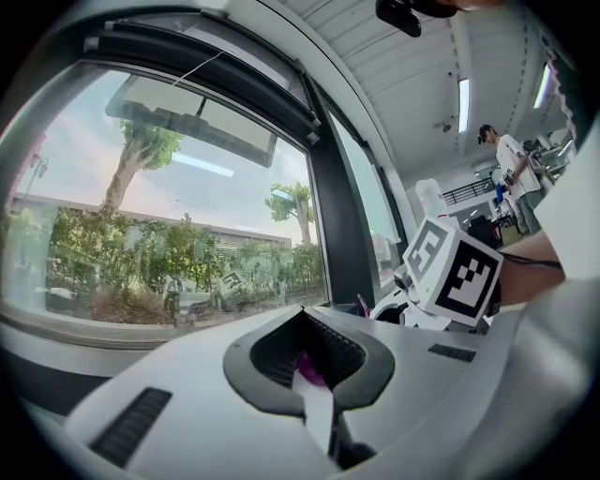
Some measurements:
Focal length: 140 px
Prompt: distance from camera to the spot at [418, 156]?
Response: around 239.1 cm

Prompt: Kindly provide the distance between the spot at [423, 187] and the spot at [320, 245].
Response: around 153.2 cm

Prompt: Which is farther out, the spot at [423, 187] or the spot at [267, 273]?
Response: the spot at [423, 187]

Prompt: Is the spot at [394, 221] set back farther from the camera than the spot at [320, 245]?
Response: yes

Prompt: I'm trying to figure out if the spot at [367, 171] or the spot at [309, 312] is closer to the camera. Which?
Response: the spot at [309, 312]

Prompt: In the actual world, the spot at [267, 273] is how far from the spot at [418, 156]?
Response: around 397.0 cm

